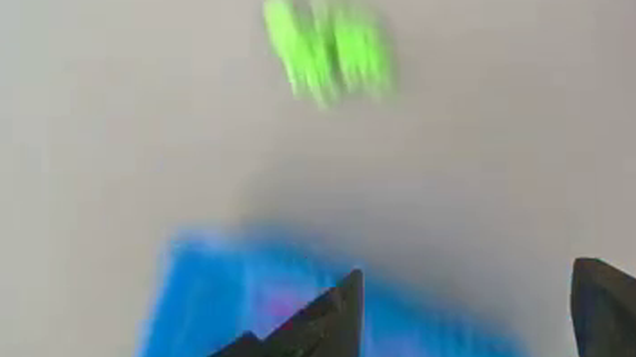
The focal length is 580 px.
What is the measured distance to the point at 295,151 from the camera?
0.25 metres

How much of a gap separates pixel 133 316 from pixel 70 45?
130 mm

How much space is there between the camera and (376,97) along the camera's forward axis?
0.24m

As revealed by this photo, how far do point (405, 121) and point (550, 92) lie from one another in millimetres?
59

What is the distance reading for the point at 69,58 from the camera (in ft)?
0.89

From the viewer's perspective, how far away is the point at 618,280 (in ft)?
0.28

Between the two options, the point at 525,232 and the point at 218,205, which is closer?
the point at 525,232

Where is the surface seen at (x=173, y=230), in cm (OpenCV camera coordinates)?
(-6.5, 2.4, 27.9)

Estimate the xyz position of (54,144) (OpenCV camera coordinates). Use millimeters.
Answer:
(-118, -15, 283)

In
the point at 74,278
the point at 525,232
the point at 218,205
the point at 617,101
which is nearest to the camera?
the point at 617,101

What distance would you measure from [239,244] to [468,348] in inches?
4.42

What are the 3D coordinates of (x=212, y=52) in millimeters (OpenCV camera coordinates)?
(-43, -53, 253)

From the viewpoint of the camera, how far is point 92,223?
0.29 meters

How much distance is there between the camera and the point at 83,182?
0.28 m

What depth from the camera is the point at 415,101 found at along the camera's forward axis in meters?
0.23

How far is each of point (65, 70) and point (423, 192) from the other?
16.6 centimetres

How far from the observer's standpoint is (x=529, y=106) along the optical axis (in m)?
0.22

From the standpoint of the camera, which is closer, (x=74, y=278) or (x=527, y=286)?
(x=527, y=286)

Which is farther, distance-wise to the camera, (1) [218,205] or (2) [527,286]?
(1) [218,205]

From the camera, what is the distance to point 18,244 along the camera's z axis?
302 mm

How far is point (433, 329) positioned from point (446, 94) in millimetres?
103

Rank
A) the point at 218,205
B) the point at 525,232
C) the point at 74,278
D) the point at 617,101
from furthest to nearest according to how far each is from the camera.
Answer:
the point at 74,278
the point at 218,205
the point at 525,232
the point at 617,101

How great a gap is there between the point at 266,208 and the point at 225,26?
0.08m
